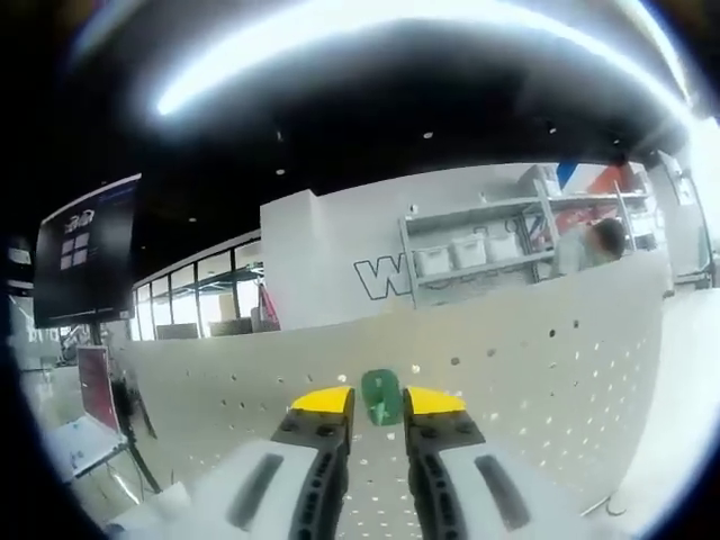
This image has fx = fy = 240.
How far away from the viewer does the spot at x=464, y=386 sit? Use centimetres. 14.1
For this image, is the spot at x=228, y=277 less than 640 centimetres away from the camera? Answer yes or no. Yes.
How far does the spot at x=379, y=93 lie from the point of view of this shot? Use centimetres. 155.4
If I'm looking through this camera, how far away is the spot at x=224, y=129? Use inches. 58.3
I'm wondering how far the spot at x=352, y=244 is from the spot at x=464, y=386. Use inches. 105.3
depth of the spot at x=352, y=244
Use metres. 2.761
